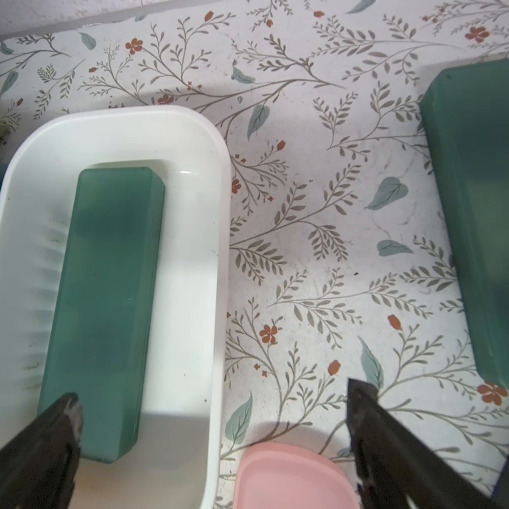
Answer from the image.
In end-effector terms, how much left/right and up/down until the tool tip points at the white bin at <165, 138>? No need to be exact. 4cm to the left; 6cm up
How far laterally do the gripper fingers have to travel to be aligned with the green case at <100, 331>? No need to be exact. 8cm to the left
Going 9cm along the direction the fingers point: short of the white bin at <165, 138> still? Yes or no? yes
Still short of the green case at <100, 331> after the jaws advance 20cm straight ahead? Yes or no? no
